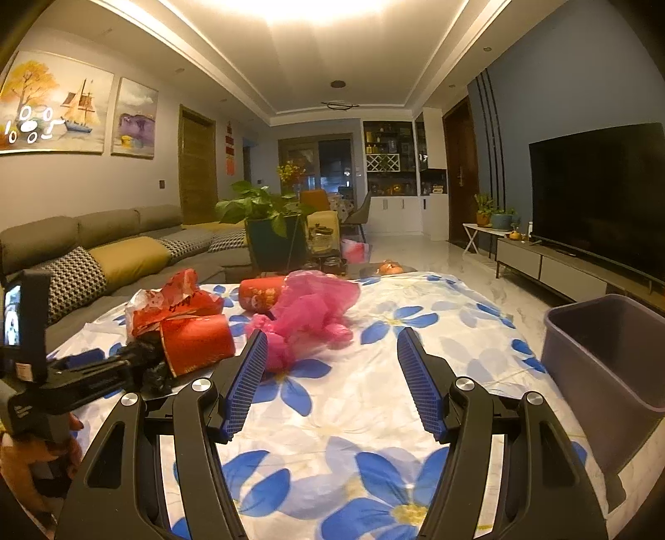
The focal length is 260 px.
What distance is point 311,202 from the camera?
3.166m

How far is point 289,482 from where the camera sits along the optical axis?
0.436 feet

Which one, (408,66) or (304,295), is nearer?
(304,295)

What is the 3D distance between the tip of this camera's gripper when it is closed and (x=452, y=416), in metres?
0.075

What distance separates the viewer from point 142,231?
66.80 inches

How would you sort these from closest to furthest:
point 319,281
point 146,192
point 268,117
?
point 319,281
point 146,192
point 268,117

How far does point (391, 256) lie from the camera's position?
127.63 inches

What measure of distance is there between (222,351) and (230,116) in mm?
4537

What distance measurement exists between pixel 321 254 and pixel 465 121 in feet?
11.479

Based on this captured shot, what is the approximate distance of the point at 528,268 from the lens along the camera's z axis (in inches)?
60.74

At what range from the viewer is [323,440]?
0.564 ft

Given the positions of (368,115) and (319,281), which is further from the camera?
(368,115)

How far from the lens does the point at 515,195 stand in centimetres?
209.8

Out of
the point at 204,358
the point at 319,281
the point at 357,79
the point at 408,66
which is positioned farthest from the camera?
the point at 357,79

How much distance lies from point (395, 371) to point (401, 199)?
4.866 m

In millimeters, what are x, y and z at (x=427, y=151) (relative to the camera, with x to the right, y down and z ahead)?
(1677, -2122, 3928)

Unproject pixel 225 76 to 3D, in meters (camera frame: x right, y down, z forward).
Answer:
(-1.375, -2.564, 2.429)

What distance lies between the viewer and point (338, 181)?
4.854 meters

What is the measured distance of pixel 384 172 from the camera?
4654 mm

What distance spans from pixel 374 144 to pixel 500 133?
9.209 ft

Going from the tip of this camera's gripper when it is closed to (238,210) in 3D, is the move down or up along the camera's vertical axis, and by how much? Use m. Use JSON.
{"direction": "up", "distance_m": 0.200}

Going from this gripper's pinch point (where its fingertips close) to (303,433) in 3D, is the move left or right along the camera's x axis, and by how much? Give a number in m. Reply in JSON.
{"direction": "left", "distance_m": 0.024}

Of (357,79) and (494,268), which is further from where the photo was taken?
(357,79)

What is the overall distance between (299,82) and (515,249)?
359.2 cm

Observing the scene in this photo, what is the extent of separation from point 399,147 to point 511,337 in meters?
5.034

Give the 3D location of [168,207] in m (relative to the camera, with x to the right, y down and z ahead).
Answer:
(-1.559, -0.625, 2.053)

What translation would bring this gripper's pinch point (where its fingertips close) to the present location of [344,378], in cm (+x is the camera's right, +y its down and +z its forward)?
(1.2, 6.8, 11.0)
